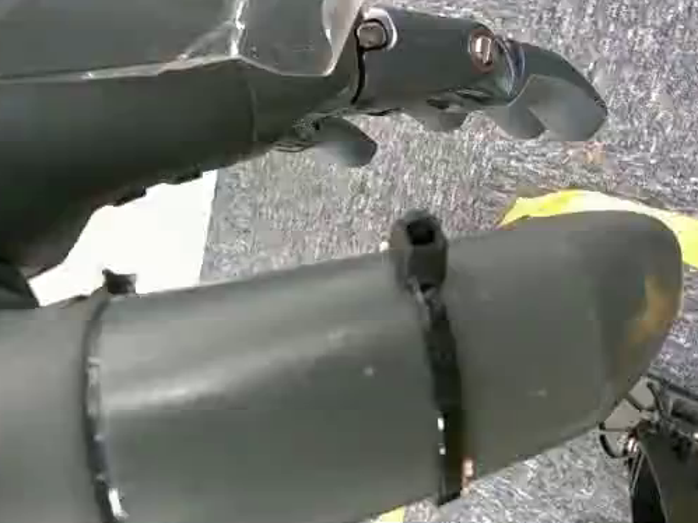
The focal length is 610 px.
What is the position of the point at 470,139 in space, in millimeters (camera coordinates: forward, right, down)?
(755, 154, -154)

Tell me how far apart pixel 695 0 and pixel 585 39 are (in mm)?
117

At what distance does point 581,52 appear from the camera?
0.641 metres

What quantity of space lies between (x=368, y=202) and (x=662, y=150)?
42.7 cm

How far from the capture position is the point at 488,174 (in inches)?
28.93

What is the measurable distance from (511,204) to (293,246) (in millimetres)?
424

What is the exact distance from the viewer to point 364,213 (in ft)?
2.950

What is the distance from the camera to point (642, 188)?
1.929 feet

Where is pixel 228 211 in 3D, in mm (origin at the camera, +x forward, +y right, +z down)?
(1164, -215, -90)

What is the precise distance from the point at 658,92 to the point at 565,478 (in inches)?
16.98

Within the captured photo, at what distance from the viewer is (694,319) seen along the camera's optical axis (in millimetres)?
546

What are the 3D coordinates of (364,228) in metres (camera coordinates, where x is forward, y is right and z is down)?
(0.899, 0.026, -0.048)

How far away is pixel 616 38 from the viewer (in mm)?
612

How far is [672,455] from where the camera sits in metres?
0.468

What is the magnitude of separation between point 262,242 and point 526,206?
53.3cm

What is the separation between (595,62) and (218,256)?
2.558ft

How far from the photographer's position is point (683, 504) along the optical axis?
372mm

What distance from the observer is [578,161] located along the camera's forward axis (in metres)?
0.644
